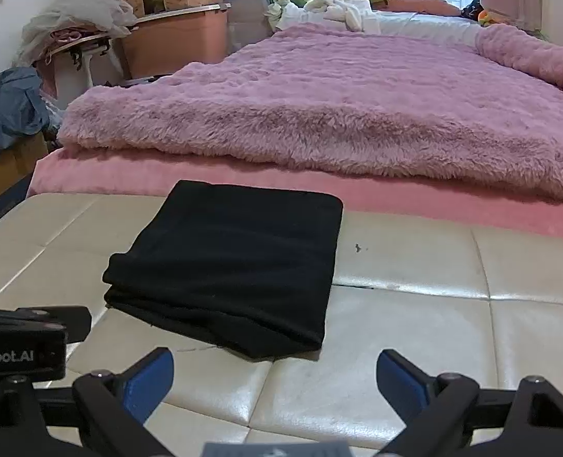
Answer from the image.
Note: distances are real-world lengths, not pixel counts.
- I want to know how far the spot at <531, 200> is from the spot at <328, 16>.
- 1.921 m.
- From this vantage point, how far off is the spot at <411, 199>?
- 0.529 m.
- Check whether the spot at <244, 32> lies at a greater depth than the spot at <443, 395>. Answer yes or no.
- Yes.
